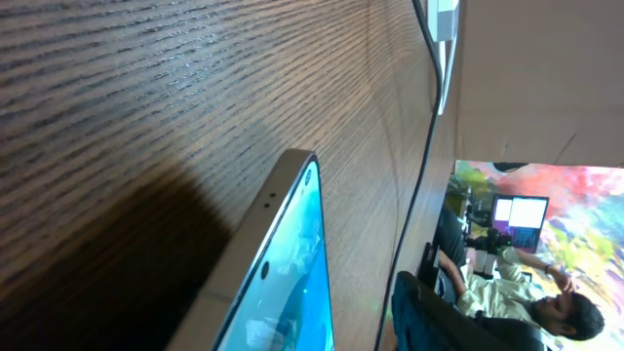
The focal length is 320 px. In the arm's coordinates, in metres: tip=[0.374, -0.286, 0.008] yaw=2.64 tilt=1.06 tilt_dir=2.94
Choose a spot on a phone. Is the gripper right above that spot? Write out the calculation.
Phone: at (260, 308)
Where the gripper would land: (309, 288)
Error right in the image ≈ -0.029 m
Error up in the image ≈ 0.011 m, after correcting for the viewing angle (in raw pixels, the point is below the landing spot)
Image right, in the arm's axes = (cos(yaw), sin(yaw)) = (cos(2.64), sin(2.64)) = (-0.877, 0.481)
Image up, in the arm's axes = (-sin(yaw), cos(yaw)) = (-0.481, -0.877)
Move = error right × image right + error up × image up = -0.029 × (-0.877, 0.481) + 0.011 × (-0.481, -0.877) = (0.020, -0.024) m
Goal = tip + move = (0.374, -0.286) + (0.020, -0.024) = (0.394, -0.310) m
Distance to move = √(0.020² + (-0.024)²) = 0.031 m
Lined up (within 0.02 m)? 0.031 ≥ 0.02, so no
